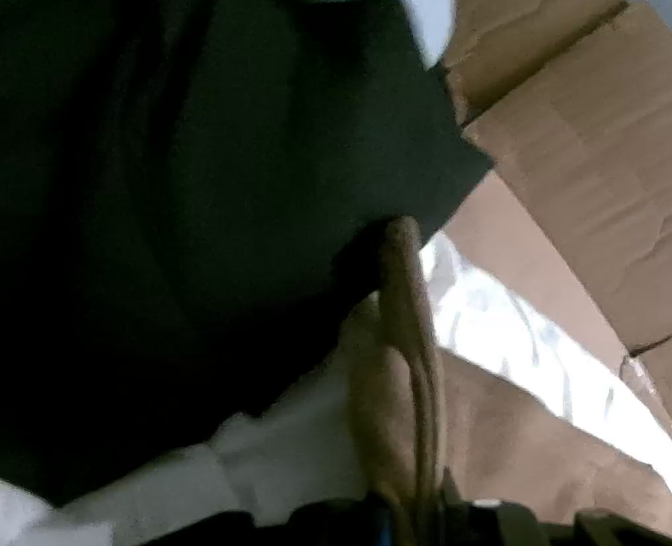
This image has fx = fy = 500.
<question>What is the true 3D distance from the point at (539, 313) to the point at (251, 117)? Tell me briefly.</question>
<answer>That's roughly 26.7cm.</answer>
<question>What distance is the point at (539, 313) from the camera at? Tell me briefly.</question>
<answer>The point at (539, 313) sits about 33.6cm away.</answer>
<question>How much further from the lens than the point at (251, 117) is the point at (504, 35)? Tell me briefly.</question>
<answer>It's 20.6cm deeper.</answer>
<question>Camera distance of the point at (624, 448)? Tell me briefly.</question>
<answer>31.9cm.</answer>
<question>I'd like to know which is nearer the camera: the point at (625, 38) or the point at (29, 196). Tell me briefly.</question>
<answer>It looks like the point at (29, 196) is nearer.</answer>
